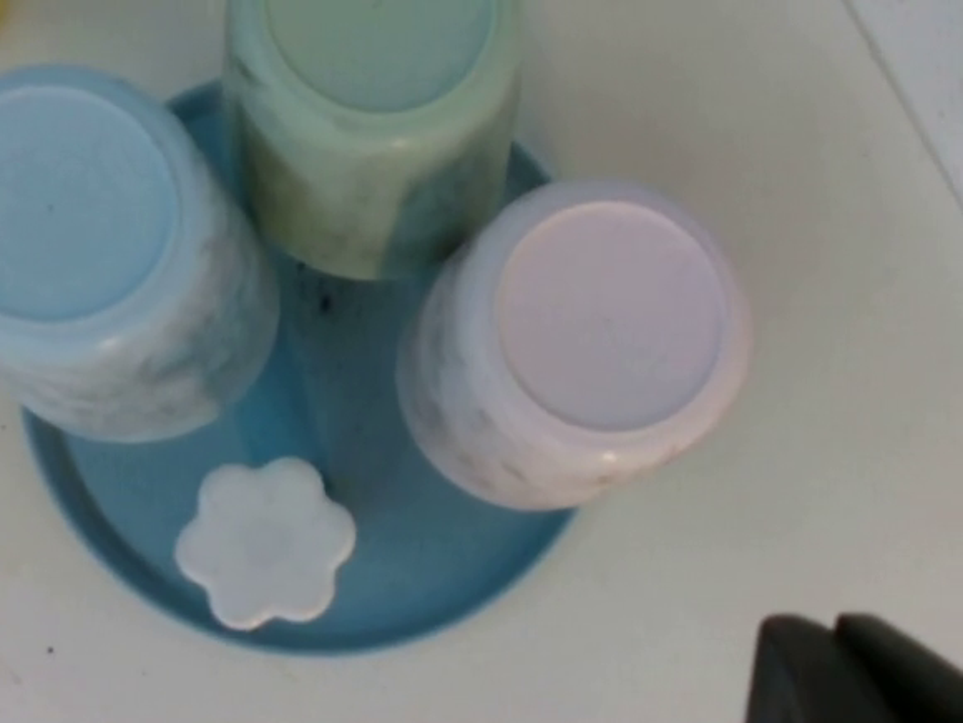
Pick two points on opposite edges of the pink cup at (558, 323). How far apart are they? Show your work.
Actual size ≈ 5.8 cm
Edge pixels: (503, 213), (634, 476)
Size in pixels = √((634 − 503)² + (476 − 213)²) = 294 px
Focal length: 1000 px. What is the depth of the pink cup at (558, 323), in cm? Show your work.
Depth = focal length × actual size / size in pixels = 1000 × 5.8 / 294 = 19.7 cm
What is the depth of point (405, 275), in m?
0.259
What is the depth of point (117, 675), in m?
0.330
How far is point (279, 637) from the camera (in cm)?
33.4
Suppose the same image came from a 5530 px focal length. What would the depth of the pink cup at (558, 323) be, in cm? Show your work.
Depth = focal length × actual size / size in pixels = 5530 × 5.8 / 294 = 109.1 cm
